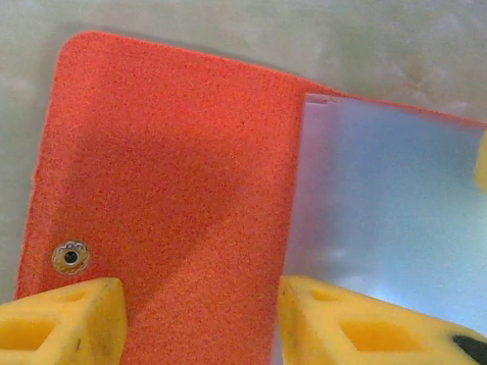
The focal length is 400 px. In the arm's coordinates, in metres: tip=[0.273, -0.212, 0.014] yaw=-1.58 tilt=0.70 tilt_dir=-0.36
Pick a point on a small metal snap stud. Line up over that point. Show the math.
Small metal snap stud: pixel (71, 256)
Where the gripper would land: (197, 270)
Offset right in the image: about -0.028 m
Offset up in the image: about 0.004 m
Image right, in the arm's axes = (cos(yaw), sin(yaw)) = (cos(-1.58), sin(-1.58)) = (-0.009, -1.000)
Image up, in the arm's axes = (-sin(yaw), cos(yaw)) = (1.000, -0.009)
Move = offset right * image right + offset up * image up = -0.028 * (-0.009, -1.000) + 0.004 * (1.000, -0.009) = (0.004, 0.028) m
New position = tip + move = (0.273, -0.212) + (0.004, 0.028) = (0.277, -0.184) m
Length of the move = sqrt(0.004^2 + 0.028^2) = 0.028 m
Already lined up (within 0.02 m)? 0.028 >= 0.02, so no
